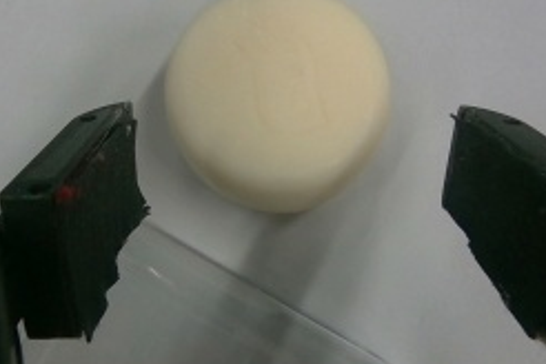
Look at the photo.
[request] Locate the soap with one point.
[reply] (278, 94)
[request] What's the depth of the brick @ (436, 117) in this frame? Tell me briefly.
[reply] I can't see the brick here.
